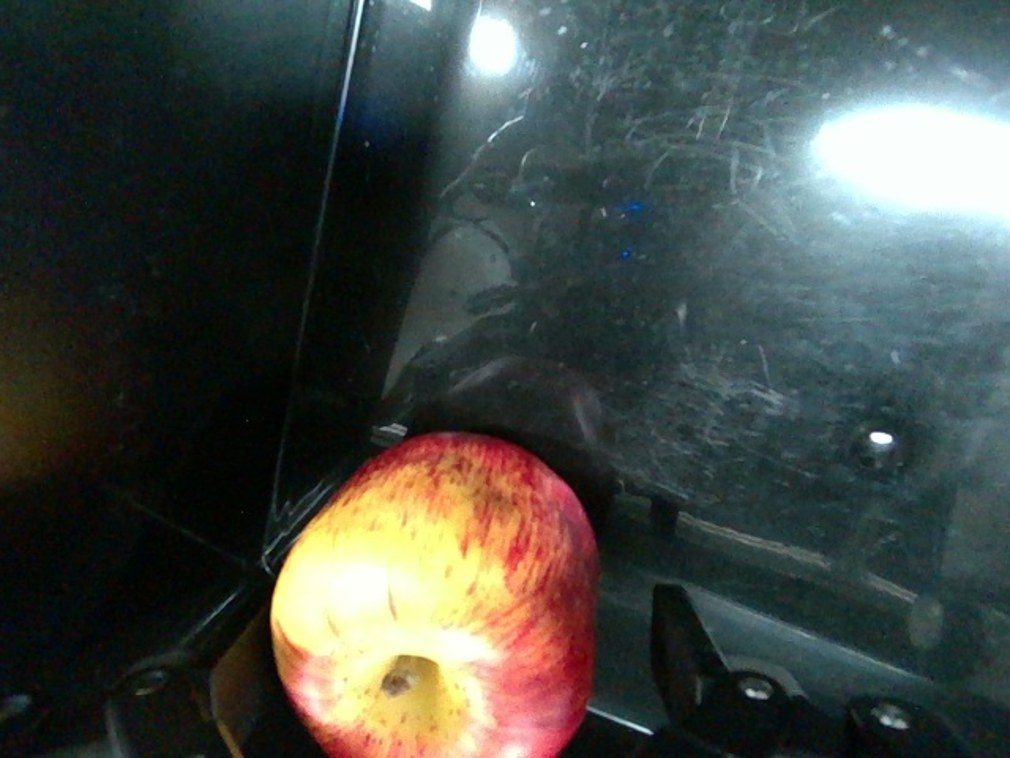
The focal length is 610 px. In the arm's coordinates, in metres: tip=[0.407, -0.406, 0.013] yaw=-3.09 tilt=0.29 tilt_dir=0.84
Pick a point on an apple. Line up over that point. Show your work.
Apple: at (433, 608)
Where the gripper would land: (488, 575)
Error right in the image ≈ 0.006 m (as if seen from straight overhead; perspective puts the point's pixel left of the landing spot)
Error up in the image ≈ 0.038 m (as if seen from straight overhead; perspective puts the point's pixel below the landing spot)
Image right, in the arm's axes = (cos(yaw), sin(yaw)) = (cos(-3.09), sin(-3.09)) = (-0.999, -0.052)
Image up, in the arm's axes = (-sin(yaw), cos(yaw)) = (0.052, -0.999)
Move = error right × image right + error up × image up = 0.006 × (-0.999, -0.052) + 0.038 × (0.052, -0.999) = (-0.004, -0.038) m
New position = tip + move = (0.407, -0.406) + (-0.004, -0.038) = (0.403, -0.444) m
Distance to move = √((-0.004)² + (-0.038)²) = 0.038 m
Lined up already (within 0.02 m)? 0.038 ≥ 0.02, so no
